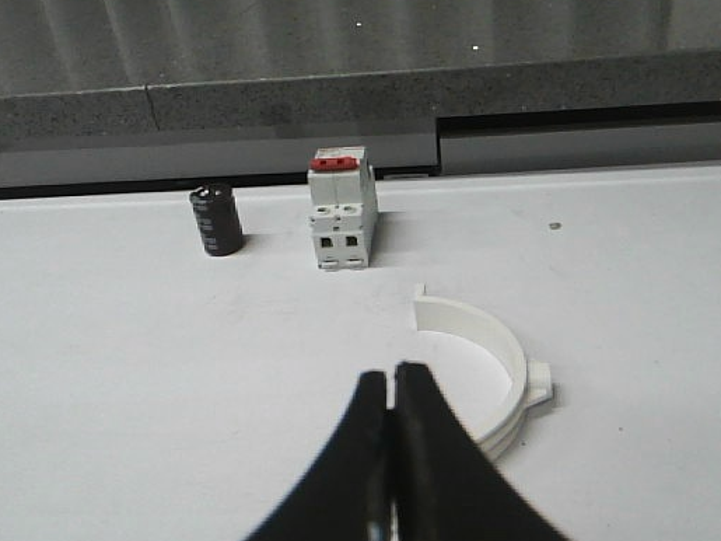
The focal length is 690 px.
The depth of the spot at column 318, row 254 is 47 centimeters.
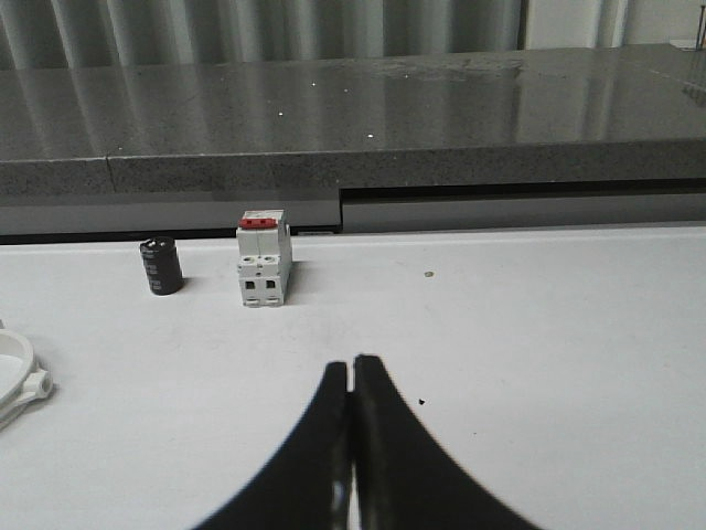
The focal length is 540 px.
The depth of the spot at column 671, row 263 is 50 centimeters.
